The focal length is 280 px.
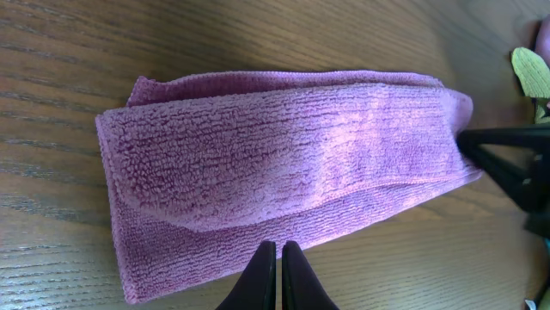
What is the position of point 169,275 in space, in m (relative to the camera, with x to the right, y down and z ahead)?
(-0.053, 0.059, 0.138)

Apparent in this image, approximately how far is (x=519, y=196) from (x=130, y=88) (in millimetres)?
288

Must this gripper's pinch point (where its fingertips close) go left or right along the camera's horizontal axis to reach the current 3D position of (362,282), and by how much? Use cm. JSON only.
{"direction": "right", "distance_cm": 6.7}

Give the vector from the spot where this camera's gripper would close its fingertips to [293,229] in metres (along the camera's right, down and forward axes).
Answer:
(0.011, 0.012, 0.078)

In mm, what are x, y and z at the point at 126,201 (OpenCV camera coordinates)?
(-63, 19, 116)

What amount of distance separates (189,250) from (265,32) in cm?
14.7

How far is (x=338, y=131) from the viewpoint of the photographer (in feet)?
0.567

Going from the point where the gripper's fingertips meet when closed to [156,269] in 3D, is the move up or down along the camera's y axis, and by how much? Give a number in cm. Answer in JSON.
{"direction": "down", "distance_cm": 2.2}

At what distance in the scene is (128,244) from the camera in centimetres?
13.0

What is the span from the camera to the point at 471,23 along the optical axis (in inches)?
13.10

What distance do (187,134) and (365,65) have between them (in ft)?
0.569

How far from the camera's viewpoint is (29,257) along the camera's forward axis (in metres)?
0.123

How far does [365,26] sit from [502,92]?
24.4 cm

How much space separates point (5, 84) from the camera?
0.407 feet

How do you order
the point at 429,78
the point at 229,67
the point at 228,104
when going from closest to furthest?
the point at 228,104, the point at 229,67, the point at 429,78

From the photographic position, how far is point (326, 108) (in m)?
0.166

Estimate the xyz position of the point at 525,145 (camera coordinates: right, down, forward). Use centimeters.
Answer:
(19.1, -0.8, 21.2)

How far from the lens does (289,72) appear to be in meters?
0.187

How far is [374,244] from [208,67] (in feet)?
0.595

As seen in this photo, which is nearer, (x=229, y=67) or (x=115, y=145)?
(x=115, y=145)

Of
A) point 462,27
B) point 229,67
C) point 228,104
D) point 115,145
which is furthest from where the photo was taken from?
point 462,27

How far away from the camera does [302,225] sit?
17.6cm

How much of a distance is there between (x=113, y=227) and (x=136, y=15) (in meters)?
0.113

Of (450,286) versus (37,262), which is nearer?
(37,262)

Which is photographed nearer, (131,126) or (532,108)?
(131,126)

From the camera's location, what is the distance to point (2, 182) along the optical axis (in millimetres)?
121

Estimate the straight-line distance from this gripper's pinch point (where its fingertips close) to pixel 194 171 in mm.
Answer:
56
